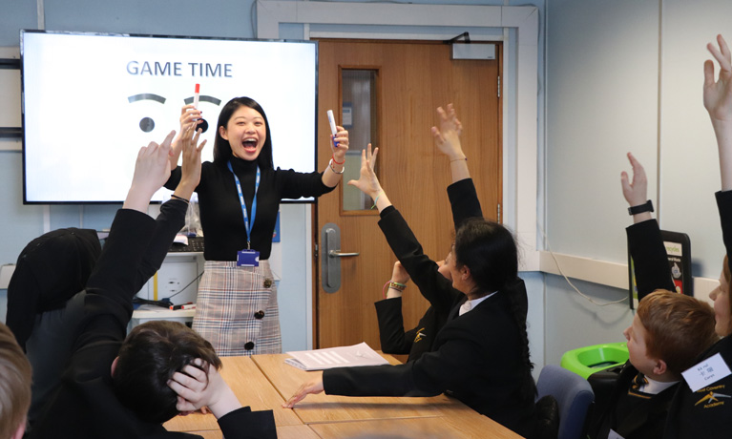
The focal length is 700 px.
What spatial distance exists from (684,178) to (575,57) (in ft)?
3.78

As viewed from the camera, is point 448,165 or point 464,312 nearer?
point 464,312

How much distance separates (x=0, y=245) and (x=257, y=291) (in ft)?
5.50

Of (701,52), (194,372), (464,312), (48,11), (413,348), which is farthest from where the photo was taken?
(48,11)

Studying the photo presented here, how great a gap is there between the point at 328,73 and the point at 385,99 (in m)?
0.37

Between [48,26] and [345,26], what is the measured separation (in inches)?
62.9

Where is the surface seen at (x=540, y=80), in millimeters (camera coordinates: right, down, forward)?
(1065, -846, 4254)

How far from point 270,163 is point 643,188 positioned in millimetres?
1605

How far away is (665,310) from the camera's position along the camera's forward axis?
6.23 ft

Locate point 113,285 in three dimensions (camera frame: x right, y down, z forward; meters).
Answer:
(-0.52, 0.14, 1.43)

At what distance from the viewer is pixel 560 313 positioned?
4.16 m

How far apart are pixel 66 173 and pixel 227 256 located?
3.97ft

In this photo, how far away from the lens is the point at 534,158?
4.24 metres

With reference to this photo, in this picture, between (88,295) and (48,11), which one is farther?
(48,11)

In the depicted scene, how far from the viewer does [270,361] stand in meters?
2.54

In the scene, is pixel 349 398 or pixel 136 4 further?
pixel 136 4

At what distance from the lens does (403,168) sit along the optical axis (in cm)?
416

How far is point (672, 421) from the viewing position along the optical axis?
162 cm

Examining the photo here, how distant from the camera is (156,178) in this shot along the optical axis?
1.45 meters

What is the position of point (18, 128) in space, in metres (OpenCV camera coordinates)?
(-1.79, -0.47, 3.60)

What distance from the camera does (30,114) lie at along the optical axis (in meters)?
3.47

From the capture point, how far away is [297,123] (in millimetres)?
3793

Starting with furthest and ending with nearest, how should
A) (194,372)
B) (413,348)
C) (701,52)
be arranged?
(701,52) > (413,348) > (194,372)
